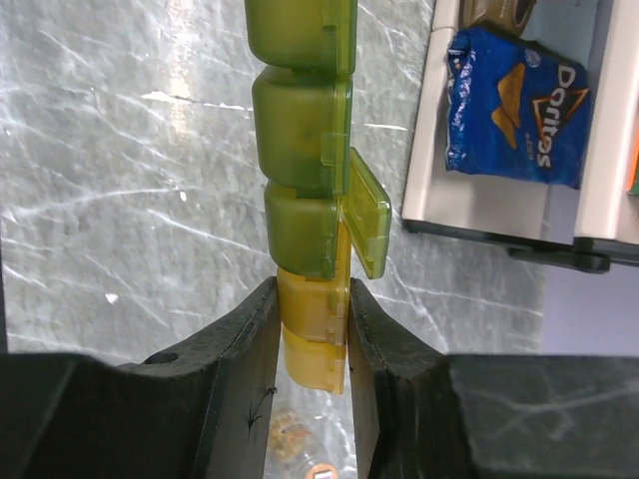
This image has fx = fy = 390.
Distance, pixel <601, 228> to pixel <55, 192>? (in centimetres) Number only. 41.9
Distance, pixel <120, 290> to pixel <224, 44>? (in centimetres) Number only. 24.0
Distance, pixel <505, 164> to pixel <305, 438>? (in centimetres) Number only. 38.2
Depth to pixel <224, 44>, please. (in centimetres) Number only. 36.0
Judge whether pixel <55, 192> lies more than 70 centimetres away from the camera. no
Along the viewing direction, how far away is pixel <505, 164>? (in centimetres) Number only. 47.3
